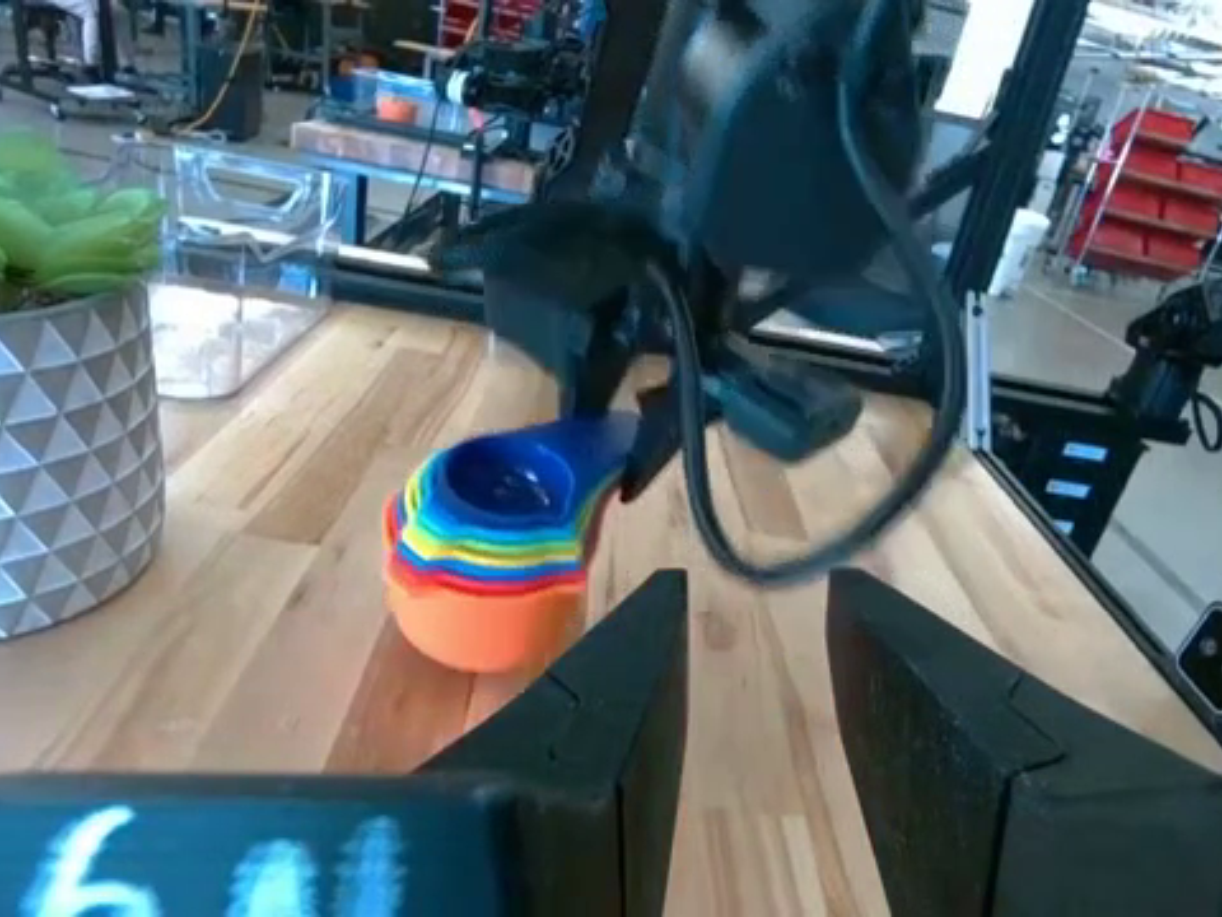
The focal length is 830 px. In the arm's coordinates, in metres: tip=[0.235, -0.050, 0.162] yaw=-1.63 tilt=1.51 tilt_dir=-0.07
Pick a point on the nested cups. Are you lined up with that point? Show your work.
Nested cups: pixel (492, 541)
Where the gripper would land if it went straight down: below the image
Offset right in the image ~ -0.065 m
Offset up in the image ~ 0.168 m
Image right, in the arm's axes = (cos(yaw), sin(yaw)) = (cos(-1.63), sin(-1.63)) = (-0.059, -0.998)
Image up, in the arm's axes = (-sin(yaw), cos(yaw)) = (0.998, -0.059)
Move = offset right * image right + offset up * image up = -0.065 * (-0.059, -0.998) + 0.168 * (0.998, -0.059) = (0.171, 0.055) m
Goal = tip + move = (0.235, -0.050) + (0.171, 0.055) = (0.406, 0.005) m
Length of the move = sqrt(0.171**2 + 0.055**2) = 0.180 m
Lined up (within 0.02 m)? 0.180 >= 0.02, so no
